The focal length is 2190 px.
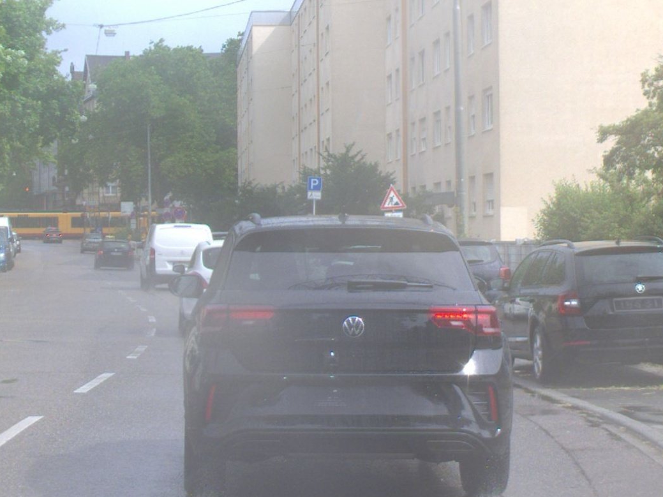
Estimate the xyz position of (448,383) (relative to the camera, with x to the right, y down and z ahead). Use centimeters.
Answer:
(59, 67, 1100)

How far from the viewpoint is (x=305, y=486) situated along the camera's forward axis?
10933 mm

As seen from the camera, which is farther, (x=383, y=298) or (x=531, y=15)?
(x=531, y=15)

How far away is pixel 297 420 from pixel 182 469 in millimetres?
621

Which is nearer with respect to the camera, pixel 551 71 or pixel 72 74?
pixel 551 71

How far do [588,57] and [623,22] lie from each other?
61.3 inches

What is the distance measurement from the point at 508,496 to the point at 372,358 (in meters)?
1.02

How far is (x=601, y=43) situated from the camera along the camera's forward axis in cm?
6899

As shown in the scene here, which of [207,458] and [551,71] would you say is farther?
[551,71]

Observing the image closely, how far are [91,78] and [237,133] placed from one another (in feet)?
214

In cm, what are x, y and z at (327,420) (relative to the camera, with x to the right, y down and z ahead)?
(-2, 85, 1091)

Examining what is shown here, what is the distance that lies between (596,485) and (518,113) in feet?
192

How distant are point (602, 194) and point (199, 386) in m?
45.6

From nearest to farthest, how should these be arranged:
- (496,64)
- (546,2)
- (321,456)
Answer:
(321,456) → (546,2) → (496,64)

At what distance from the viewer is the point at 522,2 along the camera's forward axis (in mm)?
68879

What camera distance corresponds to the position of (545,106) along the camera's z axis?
68908mm

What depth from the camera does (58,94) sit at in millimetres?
76289

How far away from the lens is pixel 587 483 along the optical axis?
508 inches

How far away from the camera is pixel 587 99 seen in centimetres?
6900

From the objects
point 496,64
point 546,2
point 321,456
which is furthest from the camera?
point 496,64

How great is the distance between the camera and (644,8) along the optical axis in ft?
227

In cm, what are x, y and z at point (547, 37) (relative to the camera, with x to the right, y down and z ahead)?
(676, -658, 6883)

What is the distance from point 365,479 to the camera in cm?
1093
